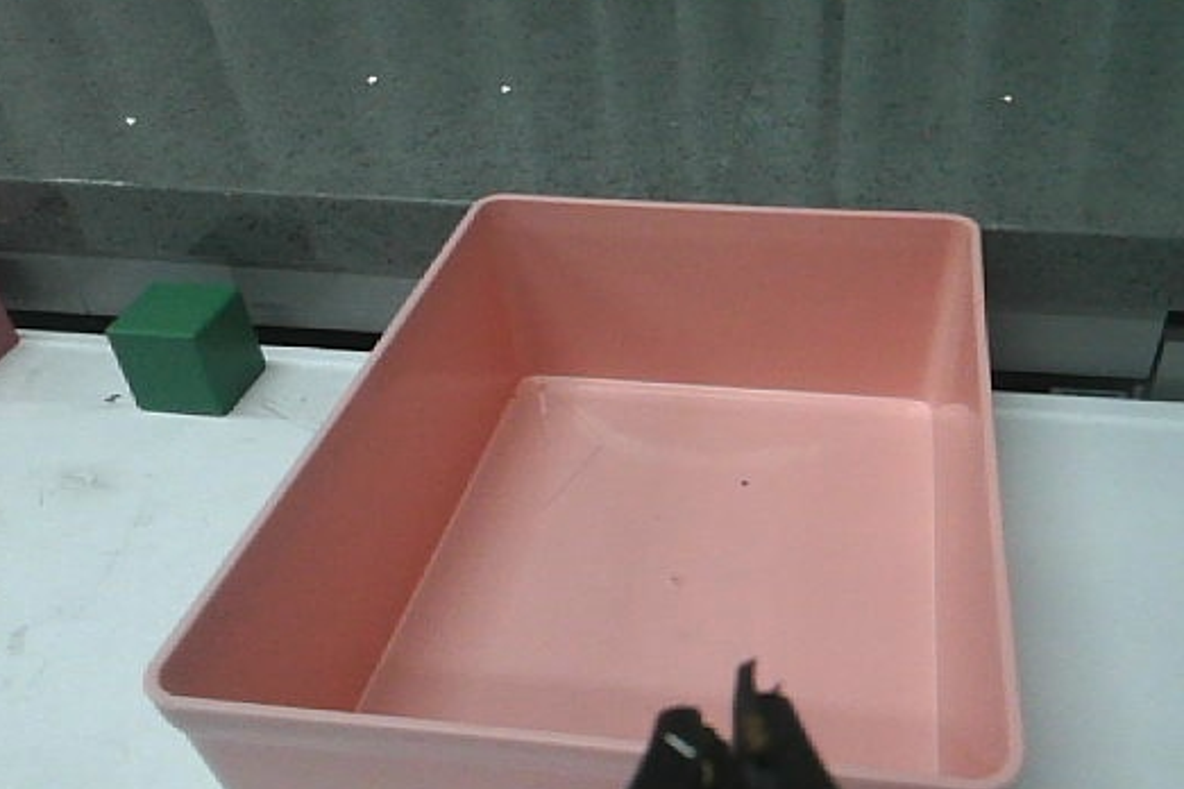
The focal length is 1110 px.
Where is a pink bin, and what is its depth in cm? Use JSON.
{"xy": [556, 762], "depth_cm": 30.0}
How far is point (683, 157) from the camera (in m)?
0.595
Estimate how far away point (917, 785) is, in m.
0.282
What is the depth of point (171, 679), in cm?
32.0
